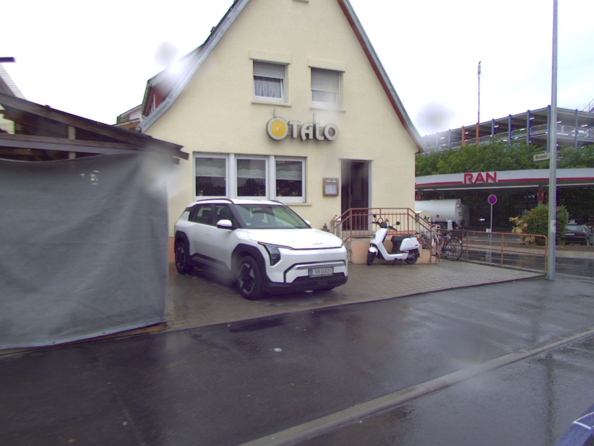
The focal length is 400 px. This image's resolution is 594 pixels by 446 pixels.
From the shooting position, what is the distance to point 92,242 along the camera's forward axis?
4059 mm

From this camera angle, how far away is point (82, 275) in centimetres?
394

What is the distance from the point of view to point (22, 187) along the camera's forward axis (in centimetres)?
367

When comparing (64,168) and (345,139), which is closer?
(64,168)

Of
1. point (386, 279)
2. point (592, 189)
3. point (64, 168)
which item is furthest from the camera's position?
point (592, 189)

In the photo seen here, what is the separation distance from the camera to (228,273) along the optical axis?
695 cm

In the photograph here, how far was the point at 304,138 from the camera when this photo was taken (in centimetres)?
1140

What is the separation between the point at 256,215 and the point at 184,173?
9.99ft

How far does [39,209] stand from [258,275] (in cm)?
326

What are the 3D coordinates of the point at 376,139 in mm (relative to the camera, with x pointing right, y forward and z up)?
(2436, 12706, 2479)

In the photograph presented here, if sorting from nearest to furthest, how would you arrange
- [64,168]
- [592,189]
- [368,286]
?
[64,168] < [368,286] < [592,189]

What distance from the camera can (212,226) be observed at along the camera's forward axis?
7.49 meters

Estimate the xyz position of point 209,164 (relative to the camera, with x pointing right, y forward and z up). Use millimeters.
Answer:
(-2411, 10892, 1544)

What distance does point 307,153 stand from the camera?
11712 mm

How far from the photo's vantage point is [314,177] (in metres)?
11.8

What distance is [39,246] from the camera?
3739 millimetres

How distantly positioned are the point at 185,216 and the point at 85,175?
472 cm

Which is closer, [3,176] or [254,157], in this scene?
[3,176]

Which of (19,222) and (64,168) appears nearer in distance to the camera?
(19,222)

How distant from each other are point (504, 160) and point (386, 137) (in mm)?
43968

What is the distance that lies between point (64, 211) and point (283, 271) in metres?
3.15

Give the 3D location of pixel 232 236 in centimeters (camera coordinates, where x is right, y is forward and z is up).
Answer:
(-113, 688, -23)

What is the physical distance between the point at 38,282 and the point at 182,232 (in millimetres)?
4673
